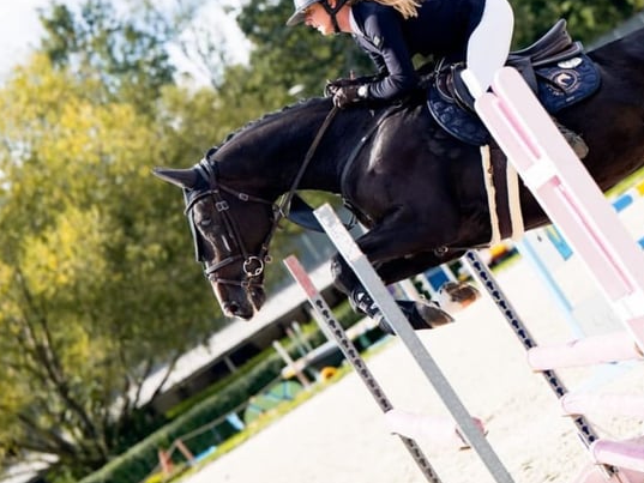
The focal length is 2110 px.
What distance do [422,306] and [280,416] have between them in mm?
16337

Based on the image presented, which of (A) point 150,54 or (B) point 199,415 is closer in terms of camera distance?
(B) point 199,415

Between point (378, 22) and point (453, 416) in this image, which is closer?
point (453, 416)

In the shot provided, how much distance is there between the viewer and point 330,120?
23.8 feet

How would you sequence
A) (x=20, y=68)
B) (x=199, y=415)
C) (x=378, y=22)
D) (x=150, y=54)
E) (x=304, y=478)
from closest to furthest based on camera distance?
1. (x=378, y=22)
2. (x=304, y=478)
3. (x=199, y=415)
4. (x=20, y=68)
5. (x=150, y=54)

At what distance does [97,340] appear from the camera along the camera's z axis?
3341cm

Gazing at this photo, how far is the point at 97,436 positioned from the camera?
34.3 metres

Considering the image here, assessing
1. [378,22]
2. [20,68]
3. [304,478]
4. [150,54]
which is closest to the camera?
[378,22]

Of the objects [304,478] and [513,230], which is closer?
[513,230]

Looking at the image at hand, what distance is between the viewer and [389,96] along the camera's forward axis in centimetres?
680

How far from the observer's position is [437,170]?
6.82m

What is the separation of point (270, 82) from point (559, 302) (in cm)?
3840

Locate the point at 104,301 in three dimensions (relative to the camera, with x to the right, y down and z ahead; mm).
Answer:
(-3461, 955, 33711)

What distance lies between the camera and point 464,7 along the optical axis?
6767 millimetres

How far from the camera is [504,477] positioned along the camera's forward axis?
5319 mm

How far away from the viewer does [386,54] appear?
6589 mm

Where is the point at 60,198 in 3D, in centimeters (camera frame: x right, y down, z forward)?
(-418, -69, 3376)

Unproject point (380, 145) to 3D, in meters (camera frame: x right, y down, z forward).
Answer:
(0.19, -0.32, 6.93)

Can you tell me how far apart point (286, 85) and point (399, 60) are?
141 feet

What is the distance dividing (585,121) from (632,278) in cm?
284

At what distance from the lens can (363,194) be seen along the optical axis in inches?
277

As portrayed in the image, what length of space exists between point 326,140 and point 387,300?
183cm

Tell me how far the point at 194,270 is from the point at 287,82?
542 inches
